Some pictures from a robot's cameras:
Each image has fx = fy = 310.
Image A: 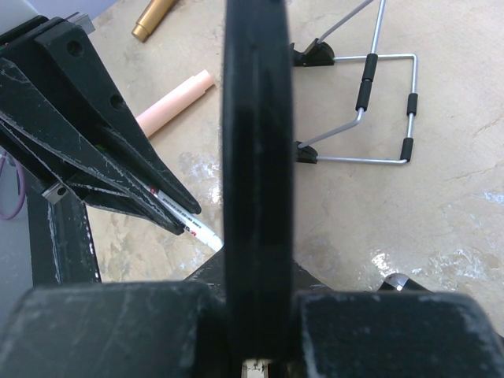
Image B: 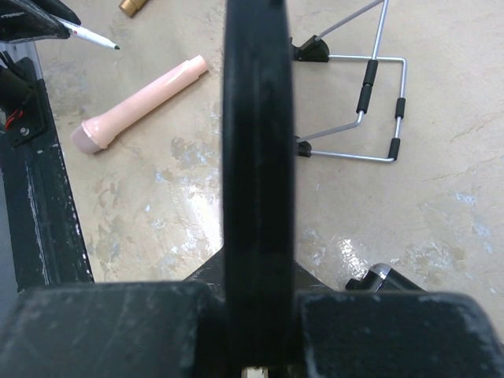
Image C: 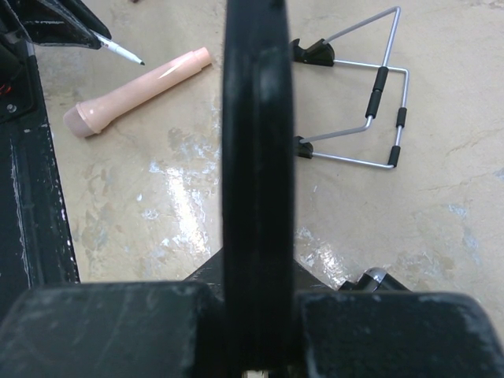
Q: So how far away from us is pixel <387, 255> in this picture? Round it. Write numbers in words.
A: Thirty-five centimetres
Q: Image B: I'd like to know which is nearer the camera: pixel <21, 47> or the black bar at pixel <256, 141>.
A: The black bar at pixel <256, 141>
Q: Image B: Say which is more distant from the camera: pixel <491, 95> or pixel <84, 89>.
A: Pixel <84, 89>
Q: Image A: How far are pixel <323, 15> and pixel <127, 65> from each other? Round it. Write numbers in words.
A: Thirty-eight centimetres
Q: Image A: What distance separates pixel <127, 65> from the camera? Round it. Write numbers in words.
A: Fifty-nine centimetres
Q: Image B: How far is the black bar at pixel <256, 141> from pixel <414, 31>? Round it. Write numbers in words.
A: Forty-eight centimetres
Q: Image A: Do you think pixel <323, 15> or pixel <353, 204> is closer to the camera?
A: Pixel <353, 204>
